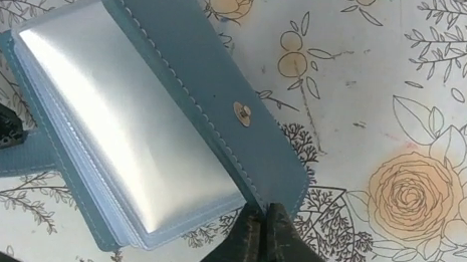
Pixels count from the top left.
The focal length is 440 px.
### Operator question: is the blue card holder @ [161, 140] to the gripper's left in this view? Return a boolean.
true

### how much to nudge the hand left or right for the silver snap
Reply in plain English.
Something like 0.009 metres to the left.

### lateral offset of the blue strap from the gripper fingers? Reply in plain English.
0.110 metres to the left, more or less.

### Compute the distance along the gripper's forward axis from the finger tips to the blue strap. Reply in plain English.
Looks like 0.044 metres.

